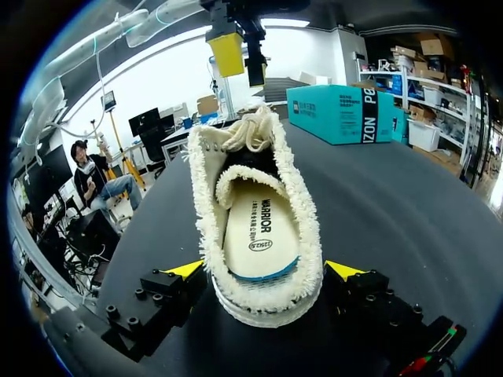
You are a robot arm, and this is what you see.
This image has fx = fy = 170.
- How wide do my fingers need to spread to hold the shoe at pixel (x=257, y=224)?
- 6.1 centimeters wide.
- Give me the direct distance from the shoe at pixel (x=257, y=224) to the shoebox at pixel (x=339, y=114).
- About 33.5 centimeters apart.
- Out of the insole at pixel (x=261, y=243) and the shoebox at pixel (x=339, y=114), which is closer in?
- Looks like the insole.
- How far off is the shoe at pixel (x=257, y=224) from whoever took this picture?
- 11.7 centimeters.
